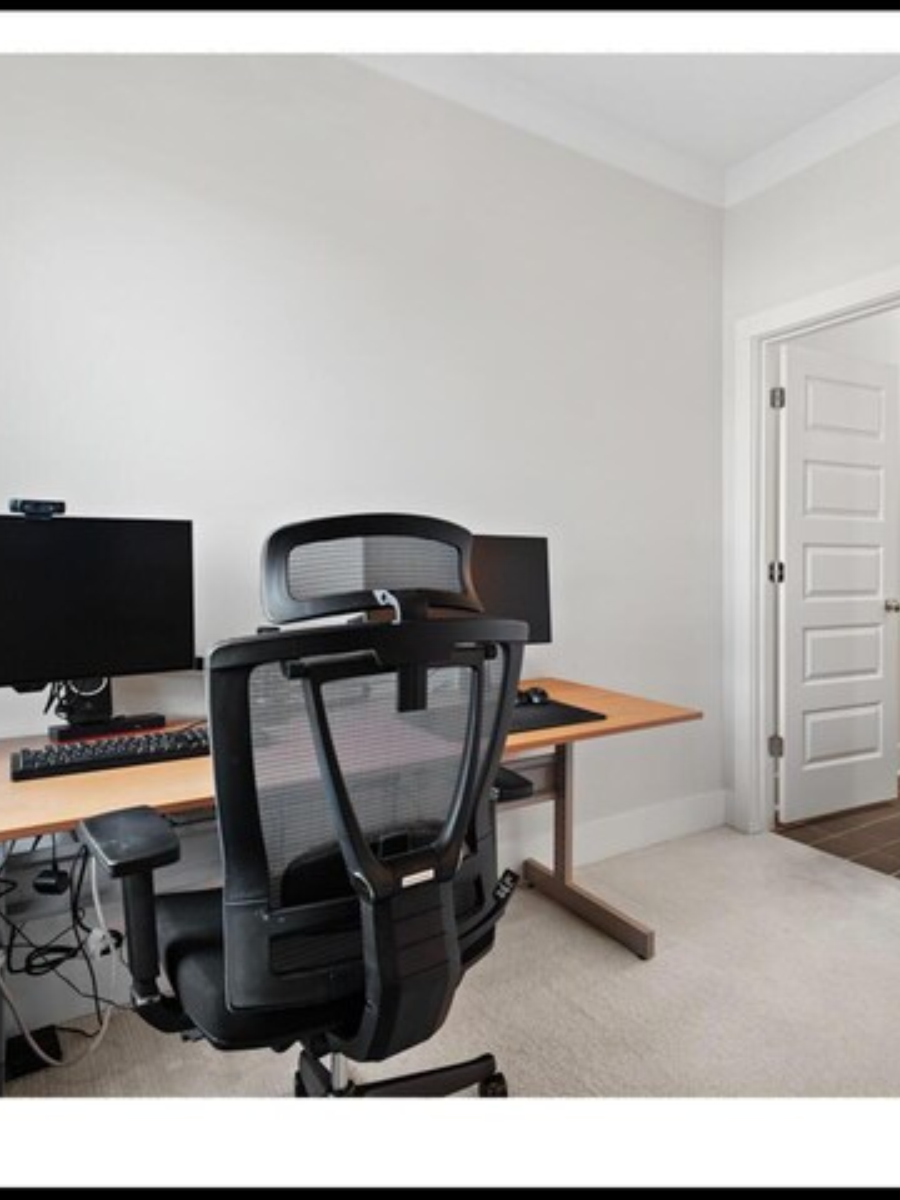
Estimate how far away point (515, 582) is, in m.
2.524
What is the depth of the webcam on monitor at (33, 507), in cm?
183.6
